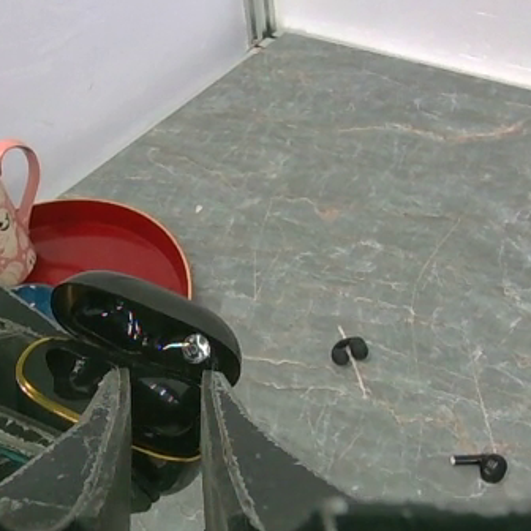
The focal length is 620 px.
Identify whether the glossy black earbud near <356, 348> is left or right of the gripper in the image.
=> Confirmed: right.
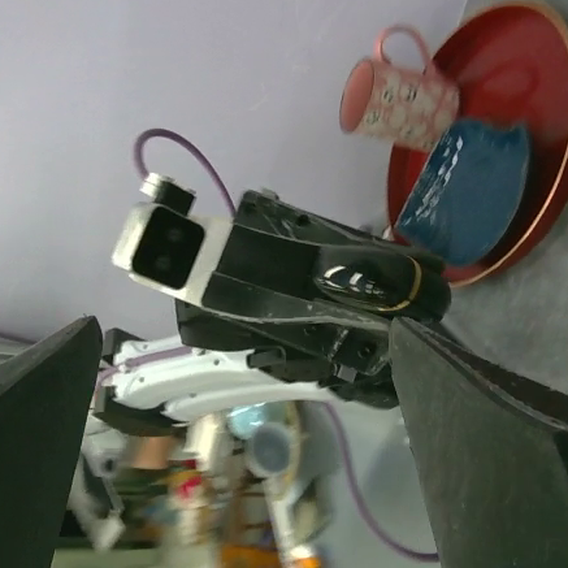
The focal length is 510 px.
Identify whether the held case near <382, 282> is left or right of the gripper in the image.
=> Confirmed: right.
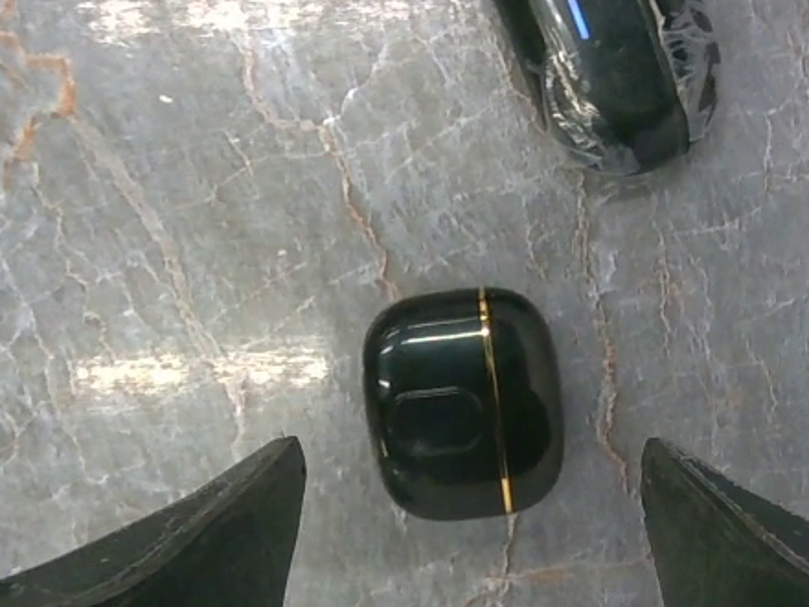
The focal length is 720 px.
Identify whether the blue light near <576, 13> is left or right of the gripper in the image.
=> Confirmed: right.
